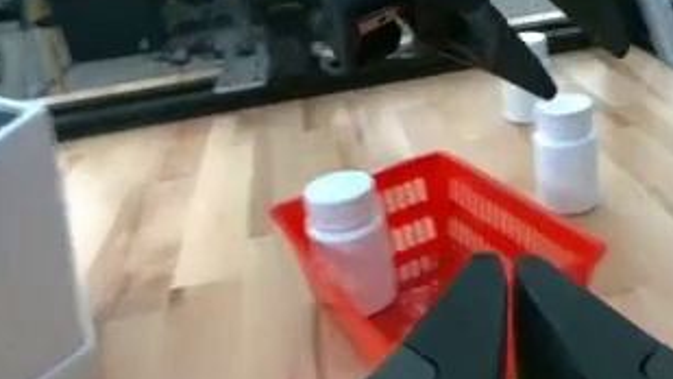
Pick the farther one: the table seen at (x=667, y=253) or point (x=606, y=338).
table seen at (x=667, y=253)
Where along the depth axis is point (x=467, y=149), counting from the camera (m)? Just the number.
0.563
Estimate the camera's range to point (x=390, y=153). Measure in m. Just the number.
0.582
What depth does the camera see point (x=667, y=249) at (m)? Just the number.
0.398
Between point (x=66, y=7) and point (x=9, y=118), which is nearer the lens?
point (x=9, y=118)
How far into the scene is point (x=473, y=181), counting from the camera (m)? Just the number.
0.388
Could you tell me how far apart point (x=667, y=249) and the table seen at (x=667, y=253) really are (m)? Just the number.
0.005
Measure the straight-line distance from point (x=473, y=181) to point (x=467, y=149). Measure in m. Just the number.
0.179
